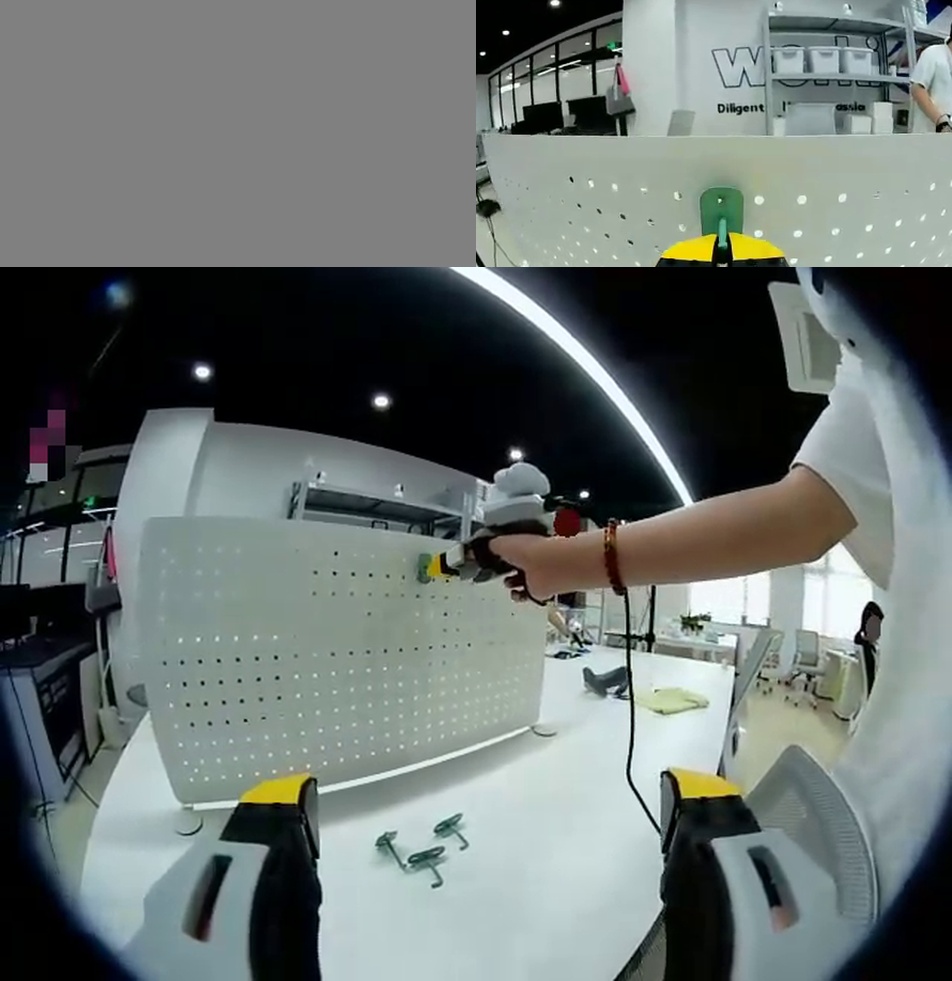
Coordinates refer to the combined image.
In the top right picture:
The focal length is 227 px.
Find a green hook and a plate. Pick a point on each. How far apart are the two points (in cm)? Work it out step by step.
Green hook: at (721, 209), depth ~ 12.5 cm
Plate: at (869, 218), depth ~ 11.9 cm
Offset in the image plane ~ 9.9 cm
Depth offset = 12.5 - 11.9 = 0.6 cm
Straight-line distance = sqrt(offset in the image plane**2 + depth offset**2) = sqrt(9.9**2 + 0.6**2) = 9.9 cm
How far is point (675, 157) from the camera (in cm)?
13.5
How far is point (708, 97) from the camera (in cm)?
261.3
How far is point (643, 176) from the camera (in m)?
0.143
